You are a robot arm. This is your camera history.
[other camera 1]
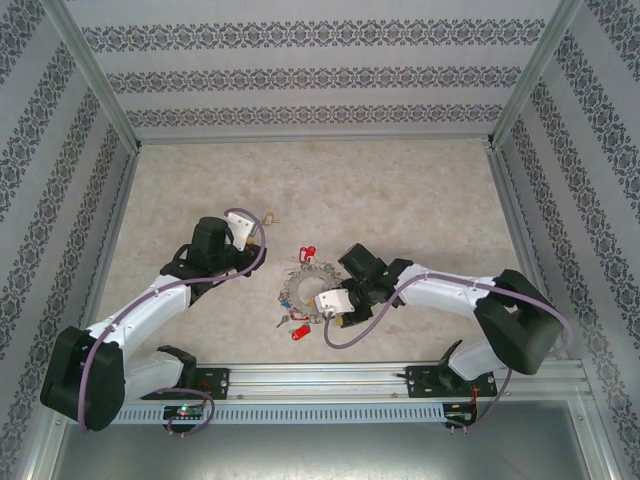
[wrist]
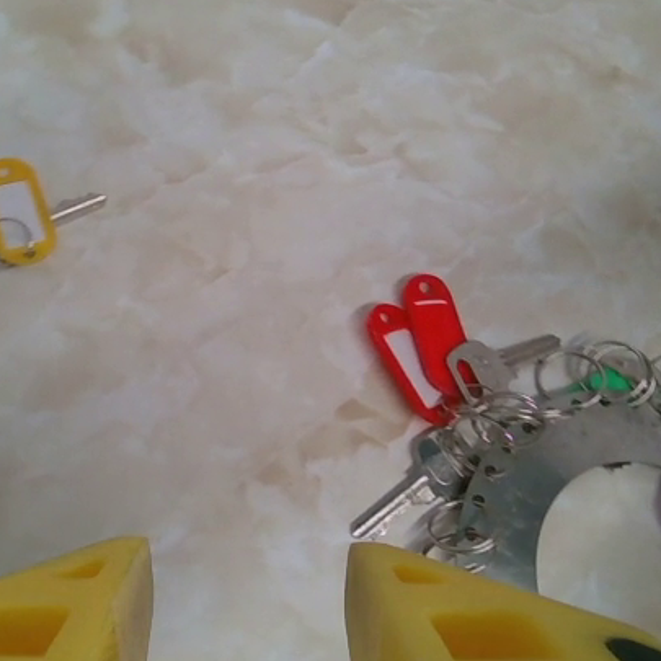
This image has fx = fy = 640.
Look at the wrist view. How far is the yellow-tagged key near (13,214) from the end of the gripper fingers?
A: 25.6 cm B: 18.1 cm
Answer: B
